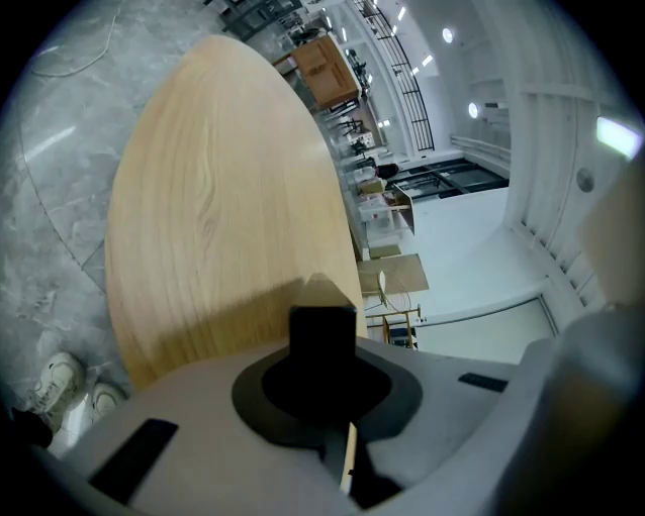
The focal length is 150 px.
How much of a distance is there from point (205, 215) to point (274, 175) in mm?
112

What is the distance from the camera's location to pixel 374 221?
267.6cm

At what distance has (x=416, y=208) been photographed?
111.33 inches

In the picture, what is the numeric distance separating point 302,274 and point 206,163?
0.150 m

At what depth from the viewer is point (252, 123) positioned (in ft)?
0.460

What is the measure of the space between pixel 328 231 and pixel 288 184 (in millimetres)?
133

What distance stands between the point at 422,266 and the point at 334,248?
2.050 meters

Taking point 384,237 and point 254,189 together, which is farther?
point 384,237

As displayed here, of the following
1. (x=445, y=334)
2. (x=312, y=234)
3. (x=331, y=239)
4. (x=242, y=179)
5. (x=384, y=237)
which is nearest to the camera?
(x=242, y=179)

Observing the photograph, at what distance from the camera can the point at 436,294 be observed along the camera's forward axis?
1.555 meters

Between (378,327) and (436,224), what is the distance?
2.048 metres

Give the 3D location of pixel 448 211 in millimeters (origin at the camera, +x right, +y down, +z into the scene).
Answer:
(2377, -882, 2376)

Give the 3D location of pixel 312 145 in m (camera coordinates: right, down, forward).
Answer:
(-0.023, -0.283, 0.336)

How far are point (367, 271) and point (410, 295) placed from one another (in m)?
0.693

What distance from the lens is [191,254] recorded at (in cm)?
7.5

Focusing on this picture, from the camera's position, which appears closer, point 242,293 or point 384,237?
point 242,293

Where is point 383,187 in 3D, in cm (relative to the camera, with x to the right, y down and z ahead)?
(124.7, -144.5, 285.9)

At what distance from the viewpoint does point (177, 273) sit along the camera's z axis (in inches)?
2.60

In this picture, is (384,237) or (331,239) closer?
(331,239)

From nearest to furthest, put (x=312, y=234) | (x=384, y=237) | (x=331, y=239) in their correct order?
(x=312, y=234)
(x=331, y=239)
(x=384, y=237)

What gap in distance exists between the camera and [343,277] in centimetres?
34.5

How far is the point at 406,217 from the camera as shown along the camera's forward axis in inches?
89.57

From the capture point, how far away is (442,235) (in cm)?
208.6
